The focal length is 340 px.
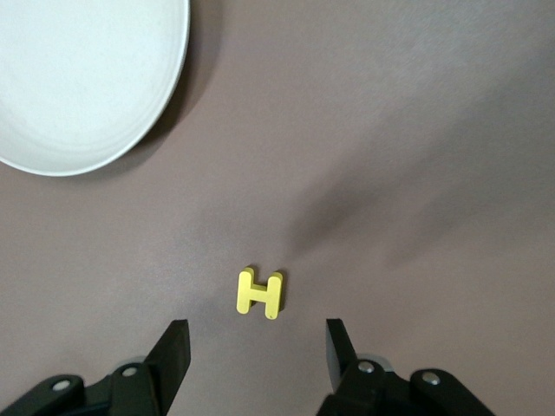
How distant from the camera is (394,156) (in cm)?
20.4

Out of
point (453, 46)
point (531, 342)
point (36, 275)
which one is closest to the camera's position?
point (453, 46)

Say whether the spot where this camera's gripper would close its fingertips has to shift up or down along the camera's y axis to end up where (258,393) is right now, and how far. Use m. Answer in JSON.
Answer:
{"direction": "down", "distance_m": 0.081}

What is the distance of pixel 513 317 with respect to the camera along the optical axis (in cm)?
20.8

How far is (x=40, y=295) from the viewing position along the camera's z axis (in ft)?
0.913

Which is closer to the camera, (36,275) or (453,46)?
(453,46)

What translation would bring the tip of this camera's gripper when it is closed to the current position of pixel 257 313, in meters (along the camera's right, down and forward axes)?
(-0.005, 0.015, 0.078)

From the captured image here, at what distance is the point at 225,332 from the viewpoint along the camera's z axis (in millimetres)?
250

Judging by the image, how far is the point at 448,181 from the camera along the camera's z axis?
20.0 centimetres

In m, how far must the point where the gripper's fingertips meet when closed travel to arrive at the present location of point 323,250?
0.079

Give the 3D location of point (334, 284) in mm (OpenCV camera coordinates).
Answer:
(37, 51, 226)

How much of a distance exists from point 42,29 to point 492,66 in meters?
0.289

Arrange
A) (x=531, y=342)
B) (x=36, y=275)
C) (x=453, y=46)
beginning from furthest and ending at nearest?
(x=36, y=275) → (x=531, y=342) → (x=453, y=46)

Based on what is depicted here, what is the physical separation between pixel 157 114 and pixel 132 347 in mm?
189

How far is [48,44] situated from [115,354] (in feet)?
0.788

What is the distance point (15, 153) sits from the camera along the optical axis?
23.4 centimetres

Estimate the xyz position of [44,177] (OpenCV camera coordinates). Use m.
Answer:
(-0.180, -0.025, 0.255)

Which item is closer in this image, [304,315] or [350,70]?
[350,70]

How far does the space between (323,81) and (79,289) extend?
0.805ft

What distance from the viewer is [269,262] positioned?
233mm

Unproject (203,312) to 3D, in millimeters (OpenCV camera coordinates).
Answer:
(-57, 77, 251)

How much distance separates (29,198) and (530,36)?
35.2 cm

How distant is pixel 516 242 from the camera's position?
20.0 cm

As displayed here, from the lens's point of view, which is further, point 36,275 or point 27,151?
point 36,275

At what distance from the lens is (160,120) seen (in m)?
0.228

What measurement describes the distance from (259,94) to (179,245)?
0.120 metres

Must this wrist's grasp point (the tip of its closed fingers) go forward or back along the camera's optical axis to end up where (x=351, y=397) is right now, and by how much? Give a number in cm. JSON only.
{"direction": "back", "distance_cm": 7.2}
